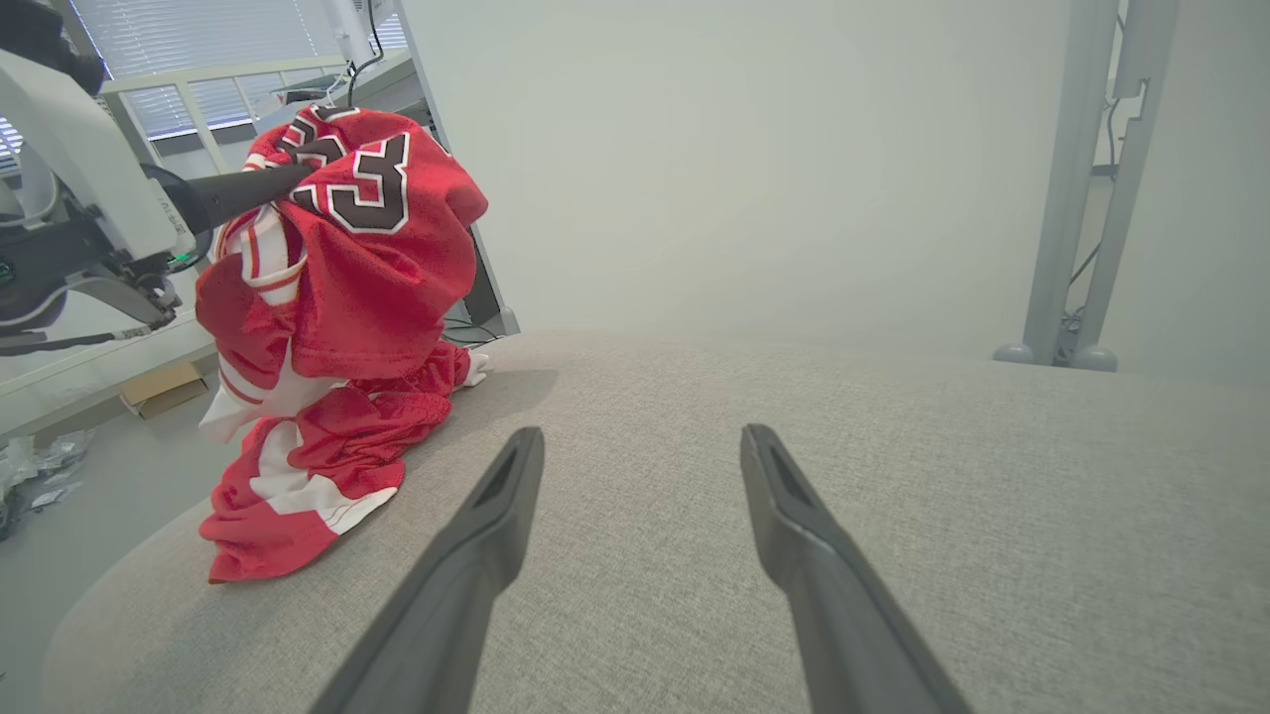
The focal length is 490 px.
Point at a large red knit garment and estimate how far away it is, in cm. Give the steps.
Position in the image: (341, 271)
Opposite edges: (315, 555), (353, 109)
Size in the image = √((353 - 315)² + (555 - 109)²) = 448 px
Physical size ≈ 26.2 cm
Distance = focal length · physical size / size in the image = 490 · 26.2 / 448 = 28.7 cm
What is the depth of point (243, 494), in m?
0.312
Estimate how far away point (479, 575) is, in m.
0.073
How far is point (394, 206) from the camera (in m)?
0.290
